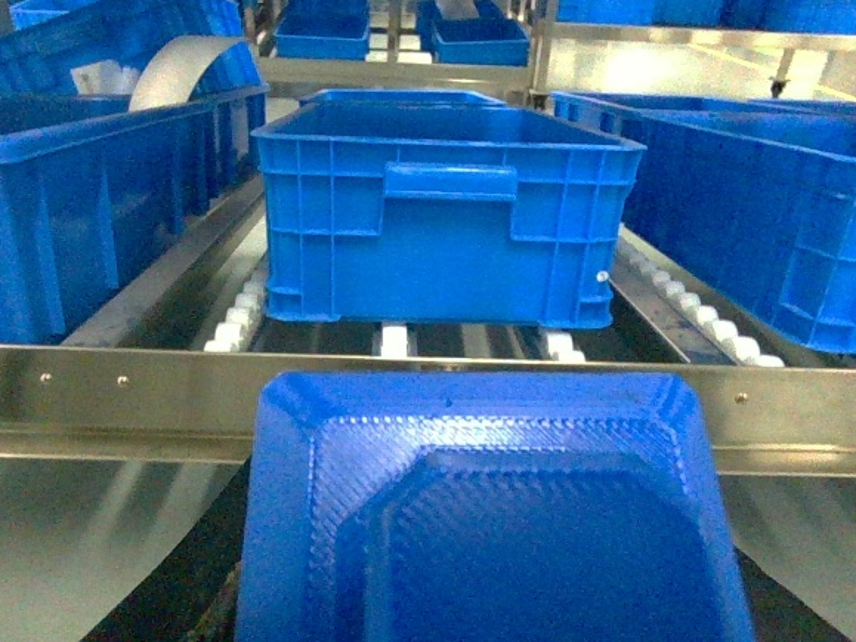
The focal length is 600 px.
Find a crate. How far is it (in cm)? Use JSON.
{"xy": [444, 219], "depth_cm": 48.4}
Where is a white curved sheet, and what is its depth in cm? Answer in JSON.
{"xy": [185, 73], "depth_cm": 77.1}
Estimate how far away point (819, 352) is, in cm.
55.6
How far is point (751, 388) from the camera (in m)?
0.453
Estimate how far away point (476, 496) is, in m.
0.065
